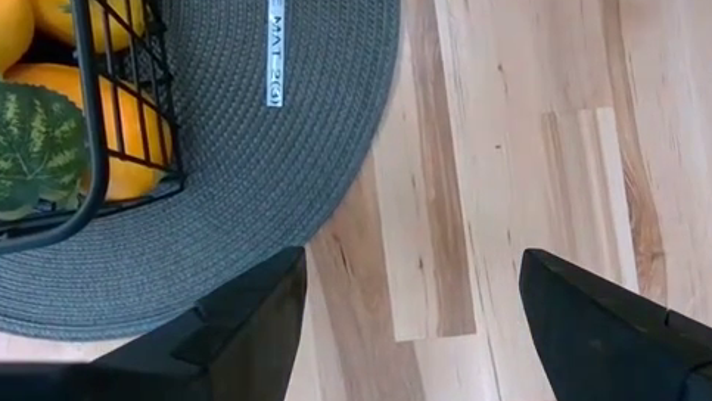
What's the distance to the spot at pixel 120,195 from the camera position? In centimetres, please. A rough figure will do.
23 centimeters.
Depth estimate for the spot at pixel 187,115, please. In centimetres, please. A rough figure will do.
27 centimeters.
how far is the spot at pixel 675,210 from the spot at pixel 187,115 in real life
In centimetres, please. A rough figure will do.
27 centimeters.
What is the distance between the spot at pixel 120,195 and the spot at pixel 649,266, measured point to point? In centimetres, please. A rough figure will do.
27 centimeters.
What is the Euclidean distance between the spot at pixel 591,208 and the spot at pixel 0,274? In centimetres, please. A rough figure will do.
33 centimeters.
Camera distance of the spot at pixel 675,210? In centimetres, please. A rough figure will do.
24 centimeters.
What depth does the camera see the spot at pixel 30,56 at? In centimetres, please. A rough figure will do.
24 centimeters.
